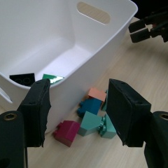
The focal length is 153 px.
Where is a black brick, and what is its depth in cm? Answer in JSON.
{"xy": [22, 79], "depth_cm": 29.0}
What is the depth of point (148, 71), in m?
0.38
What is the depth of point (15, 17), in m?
0.28
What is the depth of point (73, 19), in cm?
36.0
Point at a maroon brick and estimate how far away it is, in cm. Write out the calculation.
Location: (66, 131)
Edge pixels: (60, 142), (71, 120)
Size in pixels = √((71 − 60)² + (142 − 120)²) = 25 px
Real size ≈ 4.1 cm
Distance = focal length × real size / size in pixels = 153 × 4.1 / 25 = 25.1 cm
